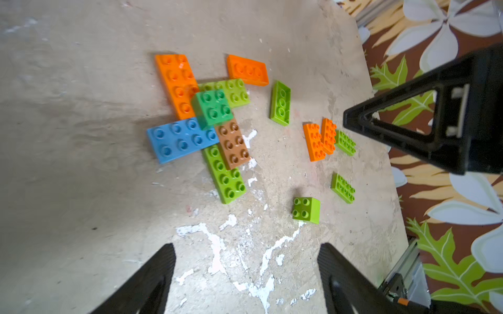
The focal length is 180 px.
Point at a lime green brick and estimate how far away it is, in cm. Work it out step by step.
Position in the image: (306, 205)
Opposite edges: (293, 208), (319, 211)
Span in pixels = √((319 - 293)² + (211 - 208)²) = 26 px
Physical span ≈ 3.7 cm
Depth = focal length · physical span / span in pixels = 180 · 3.7 / 26 = 25.6 cm
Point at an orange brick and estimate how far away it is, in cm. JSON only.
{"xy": [249, 70], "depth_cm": 25.5}
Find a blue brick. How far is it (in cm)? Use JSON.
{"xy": [177, 139], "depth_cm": 16.9}
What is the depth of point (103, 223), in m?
0.142
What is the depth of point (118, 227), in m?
0.147
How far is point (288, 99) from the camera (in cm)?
29.2
